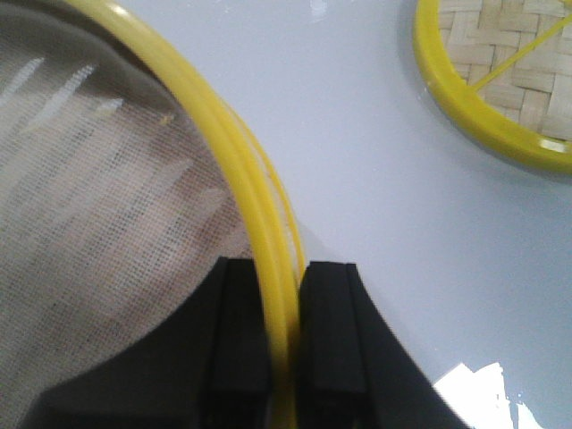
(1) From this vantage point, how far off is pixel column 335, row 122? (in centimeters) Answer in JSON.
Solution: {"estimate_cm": 31.5}
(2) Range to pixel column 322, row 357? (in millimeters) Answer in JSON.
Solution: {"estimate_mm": 79}
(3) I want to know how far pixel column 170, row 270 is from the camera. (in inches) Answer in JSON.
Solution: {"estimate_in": 5.7}
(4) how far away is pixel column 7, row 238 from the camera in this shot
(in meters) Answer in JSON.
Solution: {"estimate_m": 0.151}
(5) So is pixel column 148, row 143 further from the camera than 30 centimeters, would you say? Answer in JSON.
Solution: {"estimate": false}
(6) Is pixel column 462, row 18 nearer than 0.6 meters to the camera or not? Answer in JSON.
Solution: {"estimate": true}
